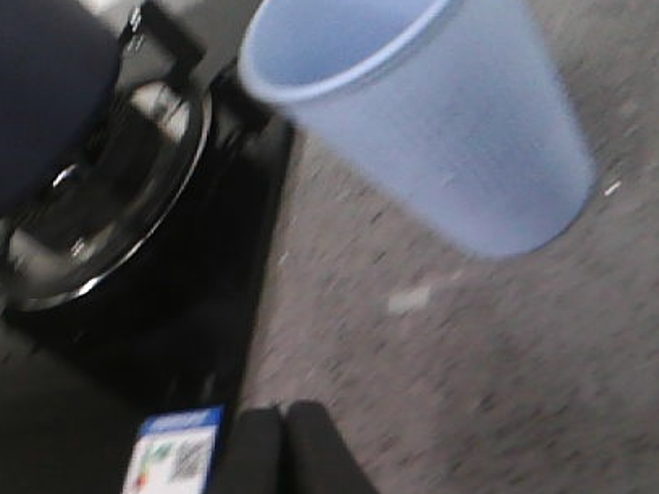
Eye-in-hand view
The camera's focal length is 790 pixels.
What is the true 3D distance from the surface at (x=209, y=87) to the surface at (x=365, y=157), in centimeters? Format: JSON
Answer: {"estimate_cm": 26.0}
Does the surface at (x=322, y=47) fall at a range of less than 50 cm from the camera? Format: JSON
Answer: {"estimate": true}
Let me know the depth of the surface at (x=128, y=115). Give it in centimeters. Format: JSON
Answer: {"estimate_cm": 43.8}
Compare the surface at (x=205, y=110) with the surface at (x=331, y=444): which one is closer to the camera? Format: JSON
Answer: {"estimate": "surface at (x=331, y=444)"}
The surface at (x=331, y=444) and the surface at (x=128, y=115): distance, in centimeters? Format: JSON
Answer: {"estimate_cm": 37.3}
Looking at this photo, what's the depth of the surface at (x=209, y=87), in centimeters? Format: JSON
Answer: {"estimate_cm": 47.5}
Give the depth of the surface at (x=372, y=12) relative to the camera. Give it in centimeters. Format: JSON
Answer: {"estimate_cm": 27.0}
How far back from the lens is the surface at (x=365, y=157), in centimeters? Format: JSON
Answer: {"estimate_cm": 23.9}
